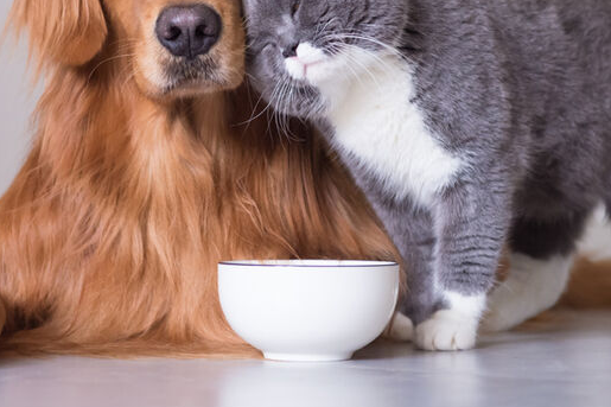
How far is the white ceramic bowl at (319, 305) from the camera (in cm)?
141.7
